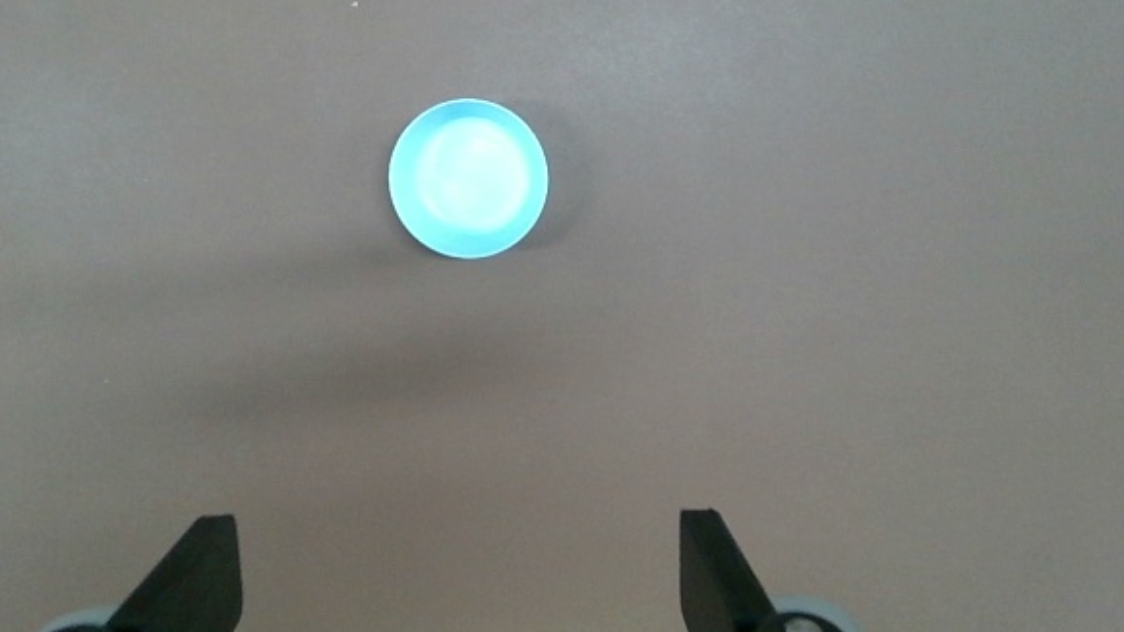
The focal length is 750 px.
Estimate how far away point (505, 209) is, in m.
0.607
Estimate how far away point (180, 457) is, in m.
0.656
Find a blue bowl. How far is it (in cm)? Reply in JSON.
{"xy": [469, 167], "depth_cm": 60.5}
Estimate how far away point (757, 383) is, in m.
0.628
